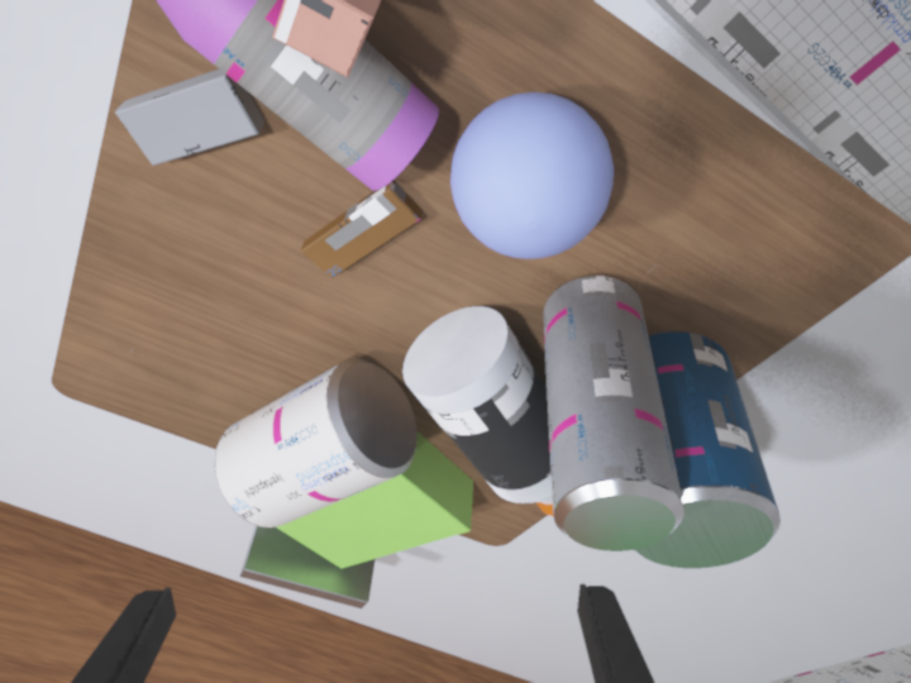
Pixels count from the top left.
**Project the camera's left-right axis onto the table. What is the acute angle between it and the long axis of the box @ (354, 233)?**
approx. 39°

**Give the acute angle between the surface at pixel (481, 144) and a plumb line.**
approx. 24°

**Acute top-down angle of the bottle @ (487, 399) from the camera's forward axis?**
approx. 31°

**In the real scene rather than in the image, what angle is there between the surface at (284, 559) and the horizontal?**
approx. 90°

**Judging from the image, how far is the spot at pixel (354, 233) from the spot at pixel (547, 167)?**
approx. 12 centimetres

